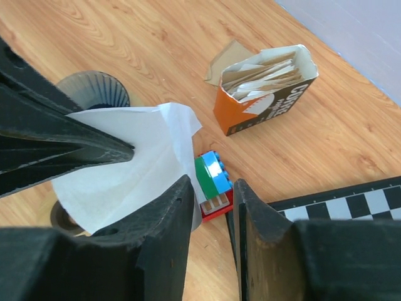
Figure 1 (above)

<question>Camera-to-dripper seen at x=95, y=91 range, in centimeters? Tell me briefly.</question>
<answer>Roughly 34.7 centimeters from the viewpoint.</answer>
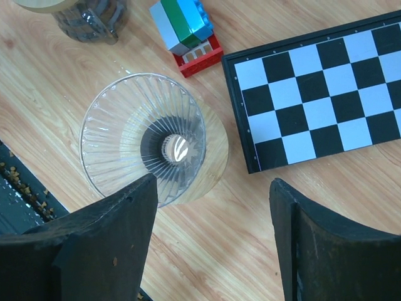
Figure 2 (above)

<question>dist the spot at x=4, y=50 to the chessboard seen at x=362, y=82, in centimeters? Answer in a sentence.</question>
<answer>It's about 52.8 centimeters.</answer>
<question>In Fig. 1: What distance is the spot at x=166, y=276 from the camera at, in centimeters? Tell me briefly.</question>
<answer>Somewhere near 8.4 centimeters.</answer>
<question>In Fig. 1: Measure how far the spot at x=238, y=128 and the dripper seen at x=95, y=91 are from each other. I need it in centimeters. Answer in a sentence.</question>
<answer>I'd say 23.0 centimeters.</answer>
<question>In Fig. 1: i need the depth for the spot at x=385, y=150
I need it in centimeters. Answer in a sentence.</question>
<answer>It's roughly 48.5 centimeters from the lens.</answer>
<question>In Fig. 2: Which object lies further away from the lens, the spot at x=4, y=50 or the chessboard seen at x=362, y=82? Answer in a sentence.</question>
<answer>It would be the spot at x=4, y=50.</answer>
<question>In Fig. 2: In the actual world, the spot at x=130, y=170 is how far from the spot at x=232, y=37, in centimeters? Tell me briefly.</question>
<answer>26.4 centimeters or so.</answer>
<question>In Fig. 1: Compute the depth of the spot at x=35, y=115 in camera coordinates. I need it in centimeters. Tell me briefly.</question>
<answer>Estimated at 11.4 centimeters.</answer>
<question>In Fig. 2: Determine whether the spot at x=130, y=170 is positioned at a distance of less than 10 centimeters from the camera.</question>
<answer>nope</answer>
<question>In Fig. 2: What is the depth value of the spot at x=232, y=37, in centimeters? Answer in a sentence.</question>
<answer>That's 38.8 centimeters.</answer>
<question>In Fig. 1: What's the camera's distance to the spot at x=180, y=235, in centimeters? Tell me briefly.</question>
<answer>Roughly 10.8 centimeters from the viewpoint.</answer>
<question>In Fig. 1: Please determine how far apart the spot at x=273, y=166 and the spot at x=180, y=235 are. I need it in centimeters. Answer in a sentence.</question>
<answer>I'd say 38.4 centimeters.</answer>
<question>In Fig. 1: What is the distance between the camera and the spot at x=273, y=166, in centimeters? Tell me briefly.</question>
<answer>About 46.7 centimeters.</answer>
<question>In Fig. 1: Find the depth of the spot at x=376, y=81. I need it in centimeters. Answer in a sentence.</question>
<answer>The spot at x=376, y=81 sits about 51.9 centimeters away.</answer>
